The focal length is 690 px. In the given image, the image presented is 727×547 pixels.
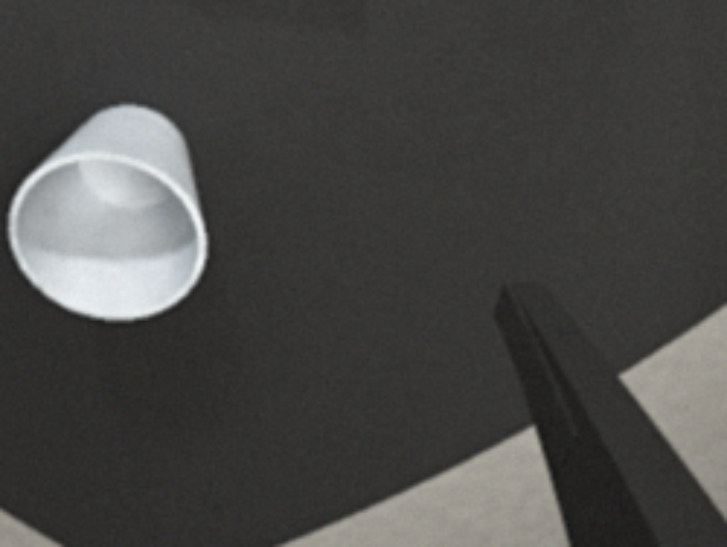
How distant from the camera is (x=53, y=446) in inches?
19.57

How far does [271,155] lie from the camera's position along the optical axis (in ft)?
1.221

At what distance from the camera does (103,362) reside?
0.448 metres

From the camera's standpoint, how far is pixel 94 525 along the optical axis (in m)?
0.568

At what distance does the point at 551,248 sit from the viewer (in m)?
0.440

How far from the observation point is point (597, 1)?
344 millimetres

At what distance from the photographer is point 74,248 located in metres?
0.334

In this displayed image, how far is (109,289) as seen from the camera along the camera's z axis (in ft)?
1.087
